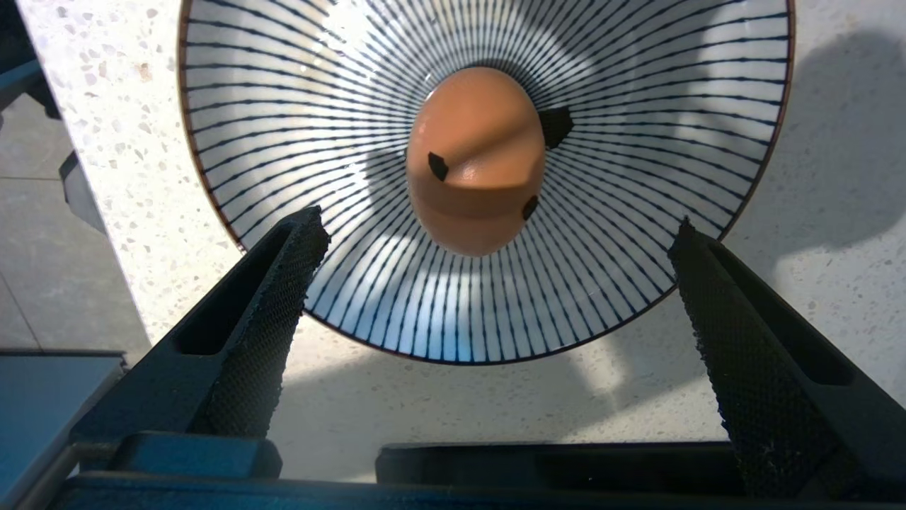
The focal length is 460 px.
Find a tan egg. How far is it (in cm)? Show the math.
Position in the image: (476, 139)
Edges: (461, 253), (490, 68)
Size in pixels = sqrt((490 - 461)^2 + (253 - 68)^2) = 187 px
Real size ≈ 5.7 cm
Distance from the camera = focal length * real size / size in pixels = 460 * 5.7 / 187 = 14.0 cm
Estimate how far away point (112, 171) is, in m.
0.173
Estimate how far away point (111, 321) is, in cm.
117.2
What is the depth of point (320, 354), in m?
0.225
